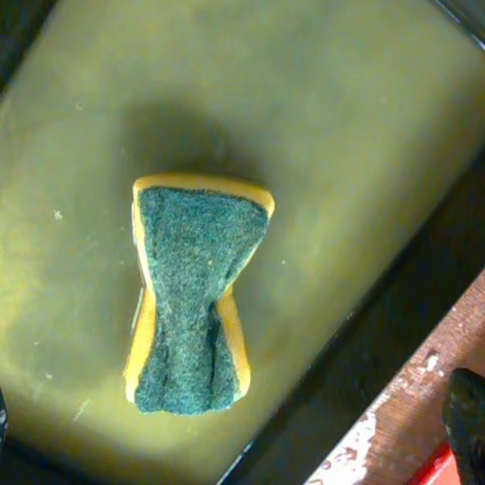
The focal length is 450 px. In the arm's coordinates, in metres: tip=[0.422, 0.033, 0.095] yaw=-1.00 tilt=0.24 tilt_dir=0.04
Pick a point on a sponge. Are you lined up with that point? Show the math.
Sponge: pixel (201, 215)
Spot straight below the gripper: (200, 279)
Offset right in the picture ≈ 0.000 m
Offset up in the picture ≈ 0.025 m
Picture right, in the arm's axes = (cos(yaw), sin(yaw)) = (cos(-1.00), sin(-1.00)) = (0.540, -0.841)
Picture up, in the arm's axes = (-sin(yaw), cos(yaw)) = (0.841, 0.540)
Move = offset right × picture right + offset up × picture up = 0.000 × (0.540, -0.841) + 0.025 × (0.841, 0.540) = (0.021, 0.014) m
New position = tip + move = (0.422, 0.033) + (0.021, 0.014) = (0.443, 0.047) m
Distance to move = √(0.021² + 0.014²) = 0.025 m
Lined up (within 0.02 m)? 0.025 ≥ 0.02, so no
